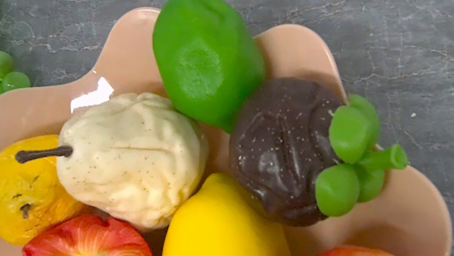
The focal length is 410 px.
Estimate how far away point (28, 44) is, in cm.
33.2
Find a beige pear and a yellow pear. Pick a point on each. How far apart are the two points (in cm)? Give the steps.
Beige pear: pixel (131, 158), depth ~ 17.6 cm
Yellow pear: pixel (21, 198), depth ~ 18.5 cm
Offset in the image plane ~ 5.5 cm
Depth offset = 18.5 - 17.6 = 0.9 cm
Distance = sqrt(offset in the image plane**2 + depth offset**2) = sqrt(5.5**2 + 0.9**2) = 5.6 cm
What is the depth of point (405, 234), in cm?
16.8
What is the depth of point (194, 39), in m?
0.184
